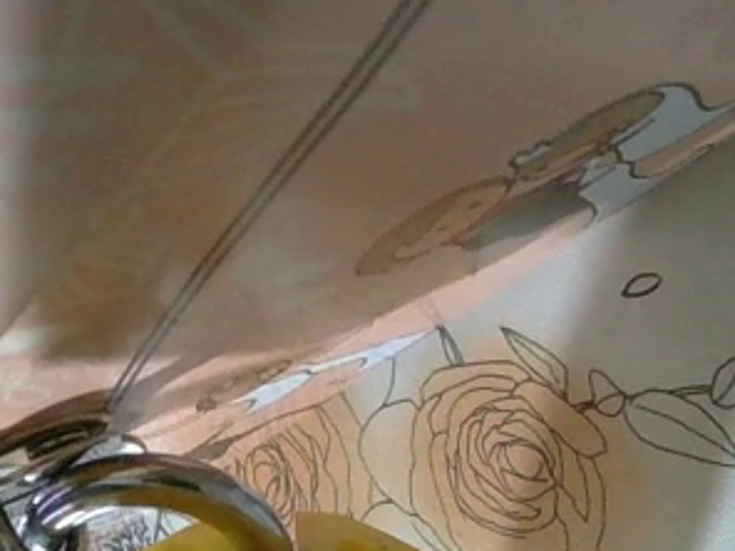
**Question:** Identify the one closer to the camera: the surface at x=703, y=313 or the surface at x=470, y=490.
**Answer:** surface at x=703, y=313

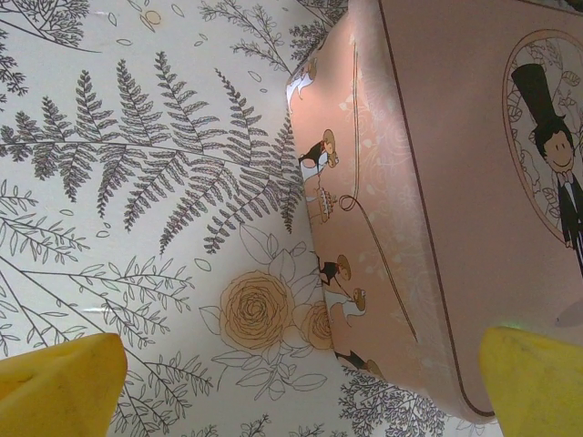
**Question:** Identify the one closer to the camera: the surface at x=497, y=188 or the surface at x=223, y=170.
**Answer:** surface at x=497, y=188

